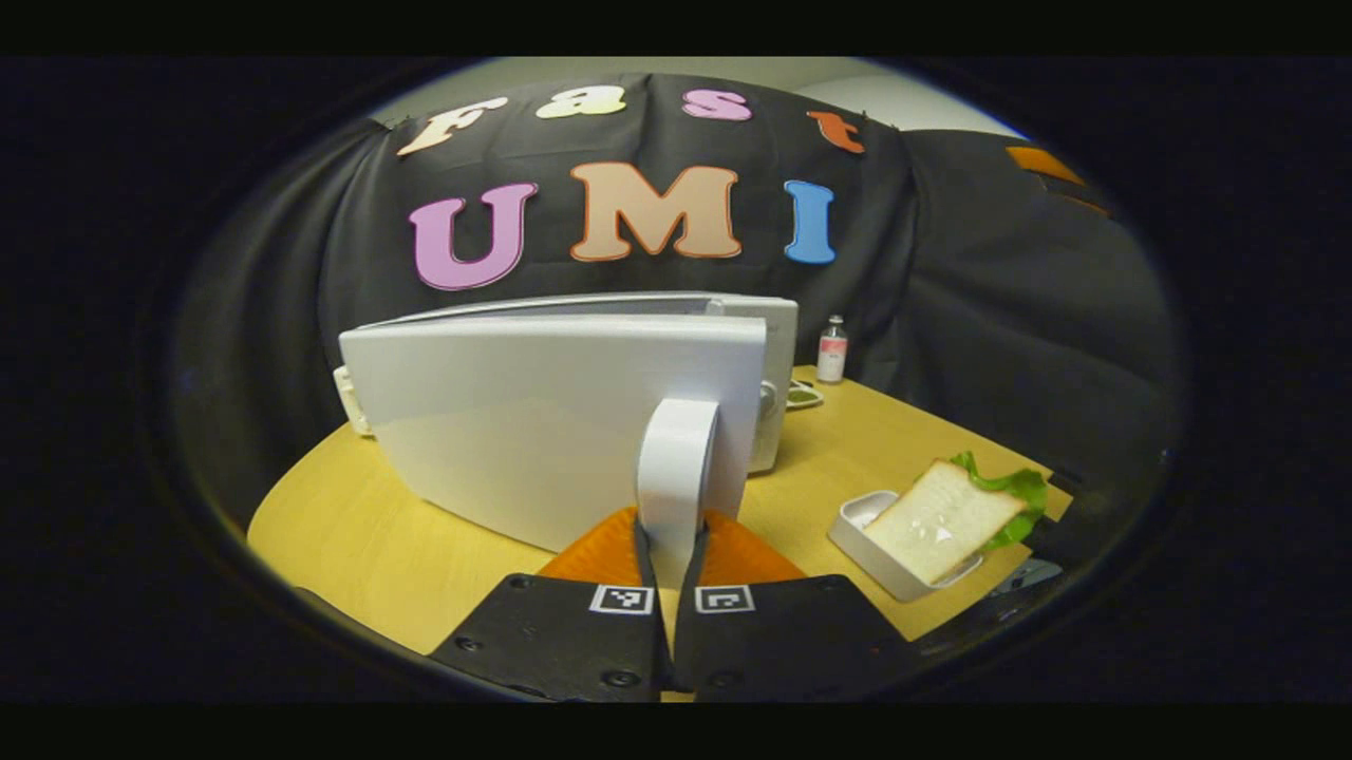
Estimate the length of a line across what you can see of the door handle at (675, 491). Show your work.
Real span ≈ 2.3 cm
Edge pixels: (637, 484), (705, 497)
Span in the image = √((705 - 637)² + (497 - 484)²) = 69 px
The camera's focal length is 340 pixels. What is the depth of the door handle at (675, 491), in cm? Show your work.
Depth = focal length · real span / span in the image = 340 · 2.3 / 69 = 11.3 cm
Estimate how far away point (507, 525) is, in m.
0.223
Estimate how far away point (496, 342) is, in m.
0.133
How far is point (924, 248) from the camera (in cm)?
60.5
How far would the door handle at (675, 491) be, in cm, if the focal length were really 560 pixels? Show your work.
Depth = focal length · real span / span in the image = 560 · 2.3 / 69 = 18.7 cm
